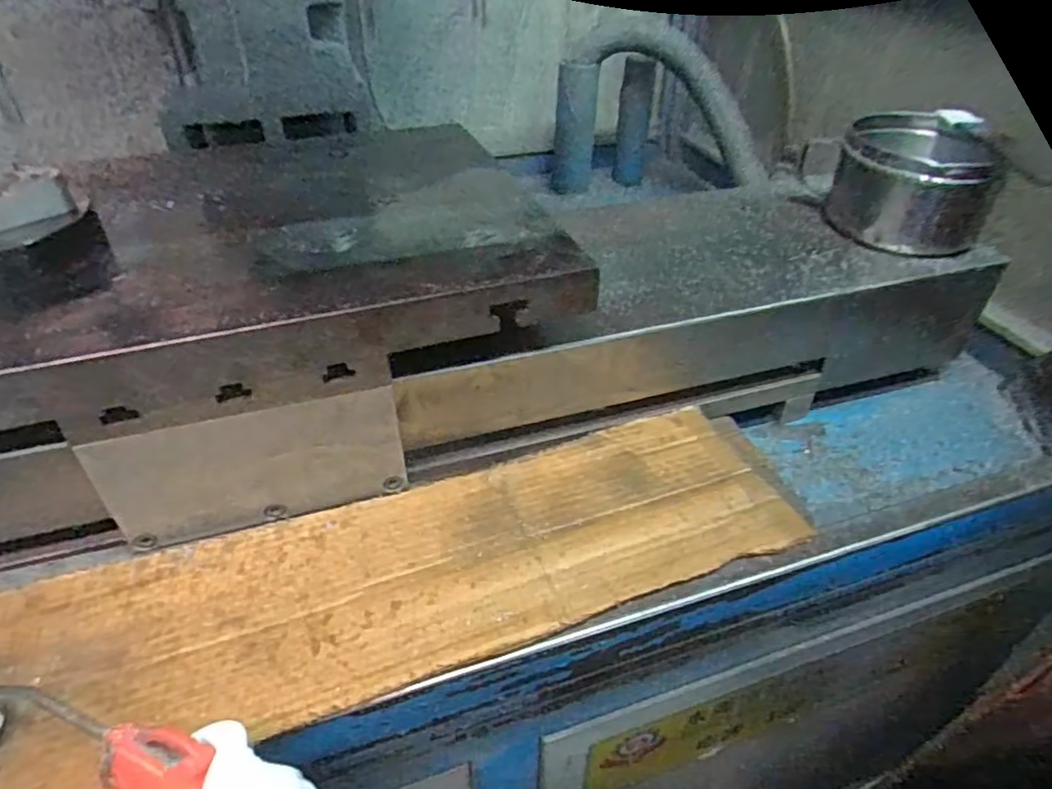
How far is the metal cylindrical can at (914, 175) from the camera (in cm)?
61.5
